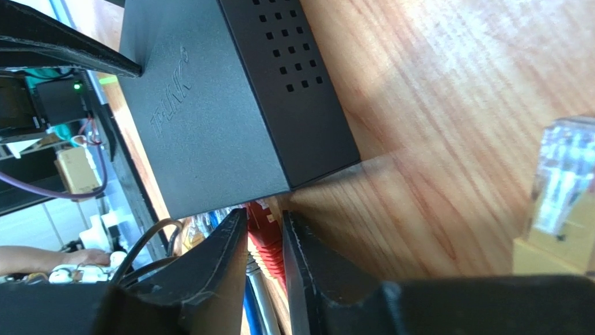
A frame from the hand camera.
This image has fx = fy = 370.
Input: what depth is the red plug located at (263, 226) at
A) 1.0in
B) 5.9in
C) 1.8in
D) 3.3in
Output: B
Input: what depth is the spot at pixel (134, 206) at
A) 47.9in
B) 31.4in
C) 13.4in
D) 20.5in
Output: D
Input: what depth is the spot at pixel (366, 189) at
A) 7.2in
B) 4.3in
Output: B
Input: what depth is the spot at pixel (41, 77) at
A) 19.2in
B) 4.2in
C) 41.2in
D) 9.0in
Output: A
